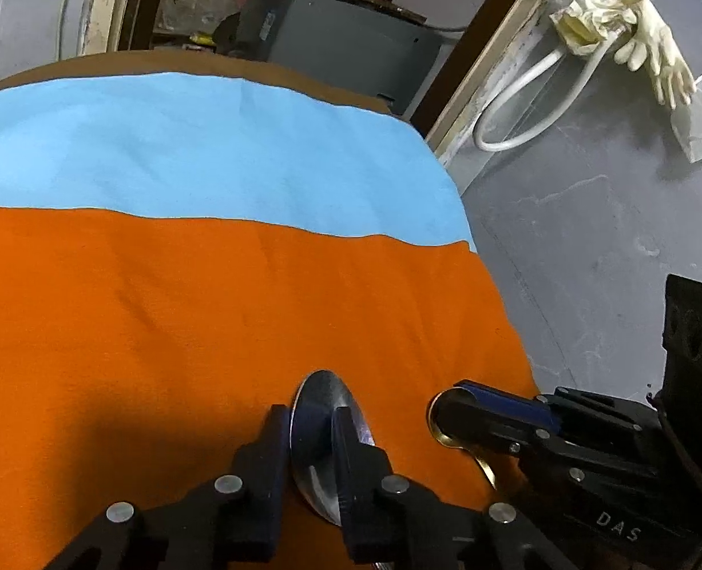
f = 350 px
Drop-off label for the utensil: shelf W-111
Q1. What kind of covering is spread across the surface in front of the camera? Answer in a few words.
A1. A colourful striped cloth

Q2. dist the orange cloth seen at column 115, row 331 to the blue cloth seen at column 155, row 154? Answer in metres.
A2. 0.106 metres

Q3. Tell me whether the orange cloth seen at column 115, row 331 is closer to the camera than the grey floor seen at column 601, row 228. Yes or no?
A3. Yes

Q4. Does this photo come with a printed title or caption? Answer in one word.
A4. No

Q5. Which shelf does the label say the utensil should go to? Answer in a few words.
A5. Shelf W-111

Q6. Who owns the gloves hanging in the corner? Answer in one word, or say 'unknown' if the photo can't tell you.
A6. Unknown

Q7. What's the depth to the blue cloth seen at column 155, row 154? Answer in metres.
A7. 0.157 metres

